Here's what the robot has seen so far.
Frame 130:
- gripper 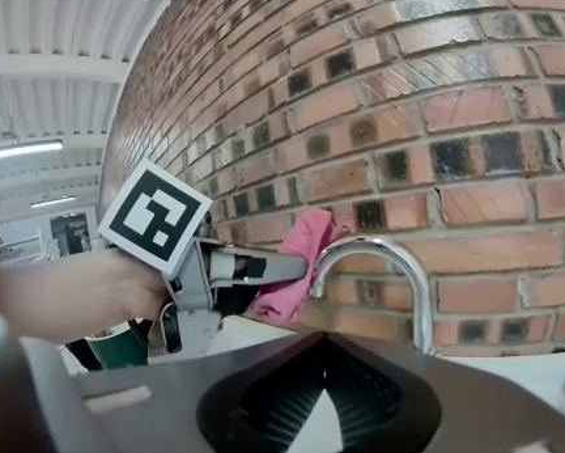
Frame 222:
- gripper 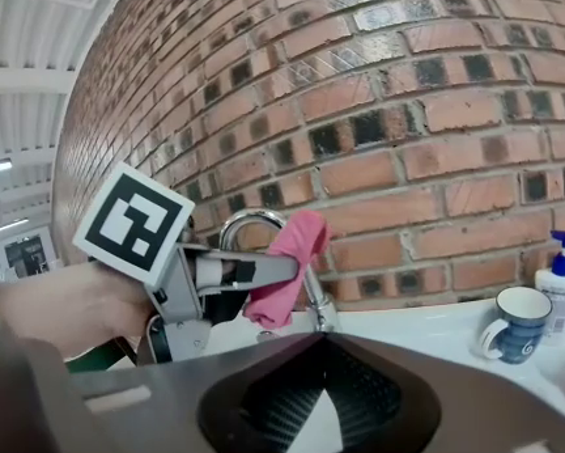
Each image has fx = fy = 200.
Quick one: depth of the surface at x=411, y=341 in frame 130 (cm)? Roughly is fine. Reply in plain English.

Seen from the camera, the surface at x=411, y=341 in frame 130 lies at a depth of 24 cm.

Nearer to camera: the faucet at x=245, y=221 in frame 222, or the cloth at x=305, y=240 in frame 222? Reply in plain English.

Looking at the faucet at x=245, y=221 in frame 222 and the cloth at x=305, y=240 in frame 222, what sits nearer the lens is the cloth.

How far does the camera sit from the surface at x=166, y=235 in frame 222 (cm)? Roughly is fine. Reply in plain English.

From where the picture was taken, the surface at x=166, y=235 in frame 222 is about 13 cm away.

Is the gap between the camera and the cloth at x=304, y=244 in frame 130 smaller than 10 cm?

No

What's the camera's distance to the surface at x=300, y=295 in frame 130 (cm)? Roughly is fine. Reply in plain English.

Along the camera's viewing axis, the surface at x=300, y=295 in frame 130 is 21 cm out.

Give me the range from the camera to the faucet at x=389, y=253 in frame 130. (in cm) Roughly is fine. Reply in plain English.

By my estimate, the faucet at x=389, y=253 in frame 130 is 17 cm from the camera.

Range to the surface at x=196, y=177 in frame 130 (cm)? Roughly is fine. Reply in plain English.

The camera is separated from the surface at x=196, y=177 in frame 130 by 55 cm.

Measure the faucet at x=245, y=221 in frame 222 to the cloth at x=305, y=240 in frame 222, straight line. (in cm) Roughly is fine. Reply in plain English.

Going straight from the faucet at x=245, y=221 in frame 222 to the cloth at x=305, y=240 in frame 222 covers 10 cm.

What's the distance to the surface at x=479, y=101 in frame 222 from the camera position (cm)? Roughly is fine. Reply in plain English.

The distance between the lens and the surface at x=479, y=101 in frame 222 is 16 cm.

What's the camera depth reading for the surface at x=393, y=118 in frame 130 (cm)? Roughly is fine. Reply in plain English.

Measured from the camera, the surface at x=393, y=118 in frame 130 is 22 cm away.

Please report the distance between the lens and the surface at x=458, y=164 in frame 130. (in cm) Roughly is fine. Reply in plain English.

Along the camera's viewing axis, the surface at x=458, y=164 in frame 130 is 18 cm out.

